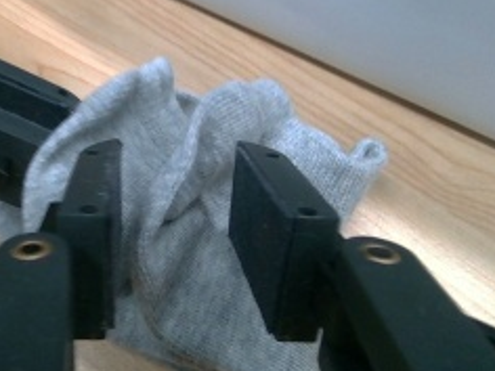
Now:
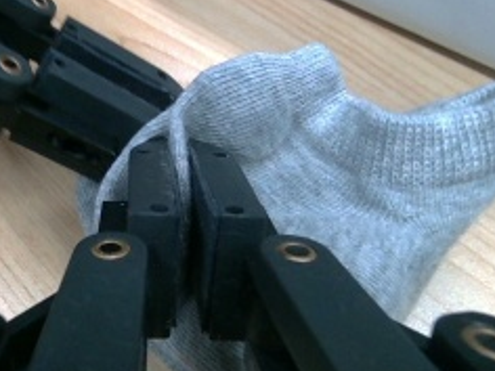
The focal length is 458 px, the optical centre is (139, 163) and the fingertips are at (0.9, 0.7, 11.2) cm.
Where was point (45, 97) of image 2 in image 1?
out of view
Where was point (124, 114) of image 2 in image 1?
[11, 136]
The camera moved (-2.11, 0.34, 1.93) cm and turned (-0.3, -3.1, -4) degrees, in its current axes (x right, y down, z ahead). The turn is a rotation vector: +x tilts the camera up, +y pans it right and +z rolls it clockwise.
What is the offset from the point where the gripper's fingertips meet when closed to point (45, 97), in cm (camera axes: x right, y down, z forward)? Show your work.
In image 1: out of view, so can't triangulate
Depth ≈ 9.1 cm
Right of the camera = (x − centre x) × depth / focal length = (45 − 139) × 9.1 / 458 = -1.9 cm
Down from the camera = (y − centre y) × depth / focal length = (97 − 163) × 9.1 / 458 = -1.3 cm
Offset = (right, down, depth) − fingertips = (-1.9, -1.3, 9.1) − (0.9, 0.7, 11.2) = (-2.8, -2.0, -2.1) cm
Between the fingers? no
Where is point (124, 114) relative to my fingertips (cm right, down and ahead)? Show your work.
In image 1: (11, 136)
Lens distortion: small
Corrected for the turn = (11, 136) rotated by (0.3, 3.1, 4) degrees = (40, 126)
Disparity in x = 40 − 124 = -84 px
Pixels from centre = 40 − 139 = -99 px
Depth = (focal length × move right − pixels from centre × move ahead) / disparity = (458 × (-2.11) − (-99) × 1.93) / (-84) = (-966.38 − (-191.07)) / (-84) = -775.31 / (-84) = 9.2 cm
Right of the camera = (x − centre x) × depth / focal length = (124 − 139) × 9.2 / 458 = -0.3 cm
Down from the camera = (y − centre y) × depth / focal length = (114 − 163) × 9.2 / 458 = -1.0 cm
Offset = (right, down, depth) − fingertips = (-0.3, -1.0, 9.2) − (0.9, 0.7, 11.2) = (-1.2, -1.7, -2.0) cm
Between the fingers? no
